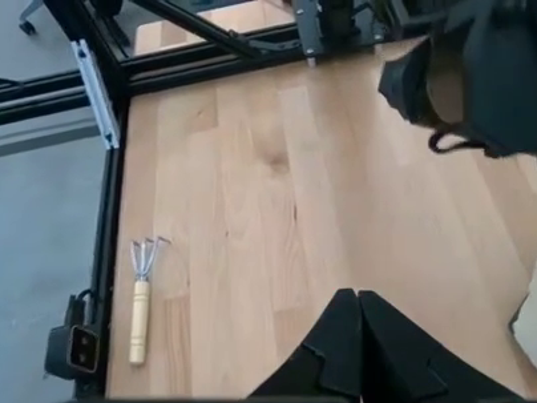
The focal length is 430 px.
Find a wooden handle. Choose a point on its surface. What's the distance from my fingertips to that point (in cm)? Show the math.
Where the fingertips would meet: at (361, 310), depth: about 10.9 cm
Wooden handle: at (142, 286), depth: about 50.1 cm
Ahead = object depth - fingertip depth = 50.1 - 10.9 = 39.2 cm
Right of the fingertips: about -21.7 cm
Down from the fingertips: about 3.9 cm
Distance = sqrt(ahead^2 + right^2 + down^2) = sqrt(39.2^2 + (-21.7)^2 + 3.9^2) = 45.0 cm
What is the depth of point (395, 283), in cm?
47.8
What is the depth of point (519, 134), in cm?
19.9
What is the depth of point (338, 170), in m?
0.566
